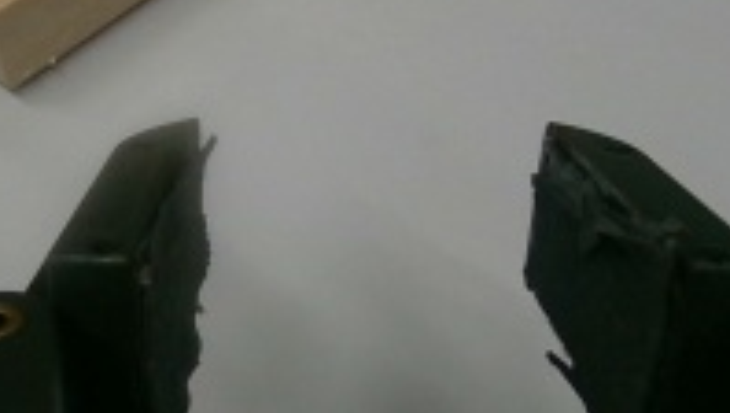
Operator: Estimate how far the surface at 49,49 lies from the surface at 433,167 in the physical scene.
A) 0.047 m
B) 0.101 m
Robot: B) 0.101 m
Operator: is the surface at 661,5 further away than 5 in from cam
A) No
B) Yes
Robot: B) Yes
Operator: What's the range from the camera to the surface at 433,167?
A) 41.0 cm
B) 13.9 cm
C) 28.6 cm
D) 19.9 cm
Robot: D) 19.9 cm
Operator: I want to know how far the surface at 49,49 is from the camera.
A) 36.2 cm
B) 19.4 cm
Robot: B) 19.4 cm
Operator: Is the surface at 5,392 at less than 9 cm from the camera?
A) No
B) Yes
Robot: B) Yes
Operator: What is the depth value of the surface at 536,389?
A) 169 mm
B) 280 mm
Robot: A) 169 mm
